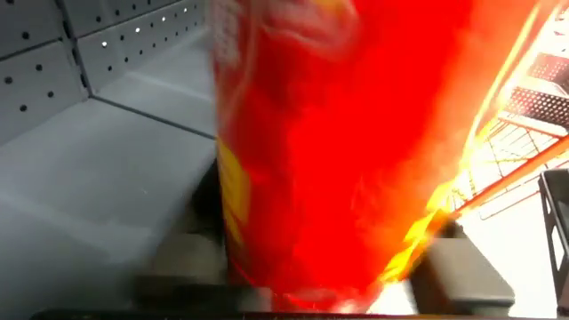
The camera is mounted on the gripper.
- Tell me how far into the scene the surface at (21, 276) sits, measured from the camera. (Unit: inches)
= 6.4
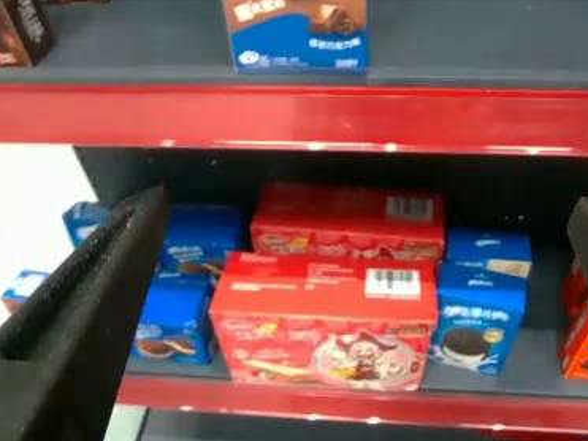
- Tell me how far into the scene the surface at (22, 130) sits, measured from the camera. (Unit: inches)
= 16.0
